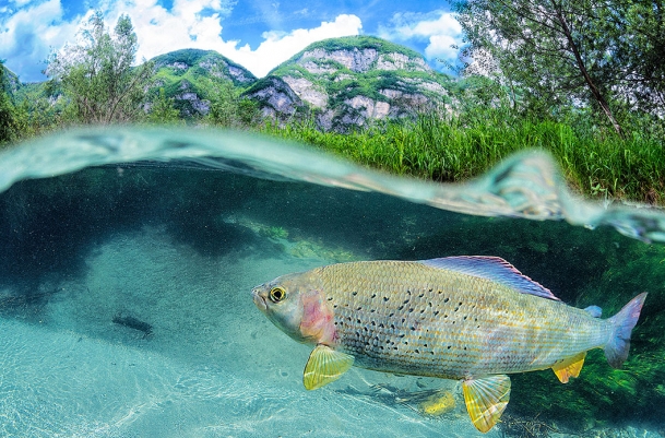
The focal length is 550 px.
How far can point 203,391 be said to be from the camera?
4.84 metres

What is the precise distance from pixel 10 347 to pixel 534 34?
11025mm

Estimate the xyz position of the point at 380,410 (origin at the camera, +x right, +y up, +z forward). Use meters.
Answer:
(0.37, -1.48, 4.35)

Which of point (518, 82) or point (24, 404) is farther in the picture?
point (518, 82)

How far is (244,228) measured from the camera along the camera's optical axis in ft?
21.2

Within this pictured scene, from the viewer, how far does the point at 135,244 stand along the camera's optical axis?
679 centimetres

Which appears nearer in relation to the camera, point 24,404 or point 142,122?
point 24,404

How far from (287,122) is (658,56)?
7.15 meters

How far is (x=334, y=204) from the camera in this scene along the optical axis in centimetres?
623

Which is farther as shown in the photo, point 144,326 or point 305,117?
point 305,117

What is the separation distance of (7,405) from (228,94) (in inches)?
457

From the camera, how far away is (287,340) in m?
4.91

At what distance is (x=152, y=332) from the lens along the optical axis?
6169mm

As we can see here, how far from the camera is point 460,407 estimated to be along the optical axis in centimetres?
436

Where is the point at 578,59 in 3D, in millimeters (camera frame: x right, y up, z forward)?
(4903, 3188, 11025)

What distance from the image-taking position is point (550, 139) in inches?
267

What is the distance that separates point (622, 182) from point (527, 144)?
44.2 inches

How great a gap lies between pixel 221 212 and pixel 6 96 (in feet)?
53.2

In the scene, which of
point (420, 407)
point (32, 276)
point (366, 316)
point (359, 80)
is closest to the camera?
point (366, 316)

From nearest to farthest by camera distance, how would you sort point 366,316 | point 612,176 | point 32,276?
point 366,316
point 612,176
point 32,276

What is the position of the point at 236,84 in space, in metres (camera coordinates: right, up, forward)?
(-2.89, 4.03, 16.40)

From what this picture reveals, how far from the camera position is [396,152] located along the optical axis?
6395mm

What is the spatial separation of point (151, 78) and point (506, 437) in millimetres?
16638
